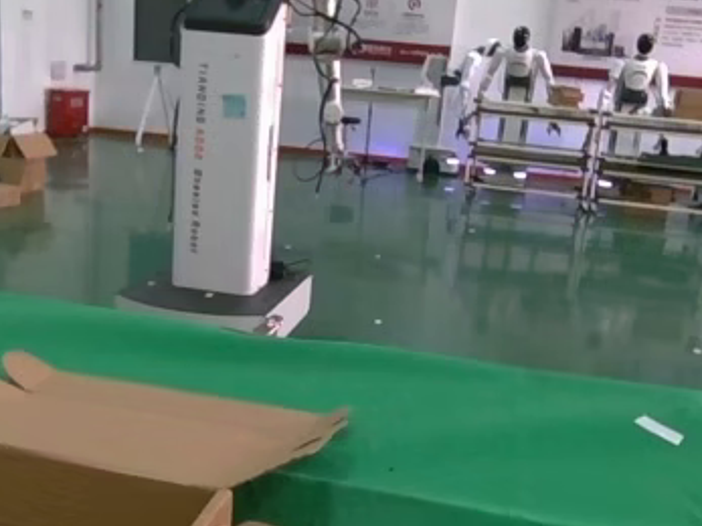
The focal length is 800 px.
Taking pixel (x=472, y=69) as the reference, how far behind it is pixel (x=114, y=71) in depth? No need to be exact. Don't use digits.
One hundred six centimetres.
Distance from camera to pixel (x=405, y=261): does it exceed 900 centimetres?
No.
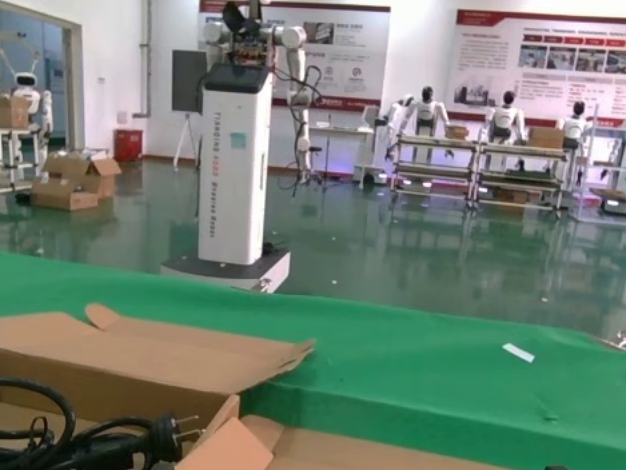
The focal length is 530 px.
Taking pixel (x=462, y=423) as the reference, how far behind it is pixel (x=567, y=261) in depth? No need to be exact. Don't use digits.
Three hundred sixty centimetres.
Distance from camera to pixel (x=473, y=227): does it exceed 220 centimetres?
Yes.
